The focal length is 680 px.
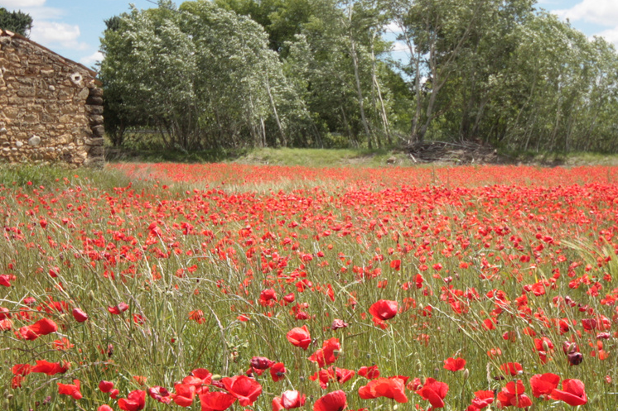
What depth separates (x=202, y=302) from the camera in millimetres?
3765

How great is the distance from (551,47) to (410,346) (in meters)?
33.4

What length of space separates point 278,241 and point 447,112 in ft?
127

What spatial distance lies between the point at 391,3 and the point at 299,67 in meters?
9.55

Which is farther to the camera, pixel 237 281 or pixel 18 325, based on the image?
pixel 237 281

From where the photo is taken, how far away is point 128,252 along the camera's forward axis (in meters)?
4.61

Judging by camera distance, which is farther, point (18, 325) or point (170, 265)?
point (170, 265)

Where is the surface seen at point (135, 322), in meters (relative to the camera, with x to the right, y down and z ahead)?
(-0.71, 0.49, 2.90)

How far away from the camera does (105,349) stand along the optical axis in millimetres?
2799

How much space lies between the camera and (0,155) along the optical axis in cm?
1730

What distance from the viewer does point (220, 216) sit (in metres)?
7.24

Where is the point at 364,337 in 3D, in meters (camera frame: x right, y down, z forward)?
(0.28, 0.67, 3.38)

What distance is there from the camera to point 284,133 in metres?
39.0

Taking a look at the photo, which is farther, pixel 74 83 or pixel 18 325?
pixel 74 83

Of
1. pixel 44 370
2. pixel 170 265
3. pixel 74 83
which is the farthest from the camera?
pixel 74 83

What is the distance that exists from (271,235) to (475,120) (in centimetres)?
3652

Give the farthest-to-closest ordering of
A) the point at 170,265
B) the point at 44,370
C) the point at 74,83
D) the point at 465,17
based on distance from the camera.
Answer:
the point at 465,17 > the point at 74,83 > the point at 170,265 > the point at 44,370

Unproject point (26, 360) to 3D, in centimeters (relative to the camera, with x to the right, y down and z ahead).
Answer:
(-121, 68, 309)

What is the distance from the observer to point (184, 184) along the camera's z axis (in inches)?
558

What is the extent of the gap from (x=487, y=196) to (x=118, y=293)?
736 cm

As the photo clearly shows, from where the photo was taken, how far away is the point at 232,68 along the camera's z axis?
34.1 meters

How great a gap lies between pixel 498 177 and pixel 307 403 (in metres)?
15.6

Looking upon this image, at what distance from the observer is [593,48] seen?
35045 millimetres
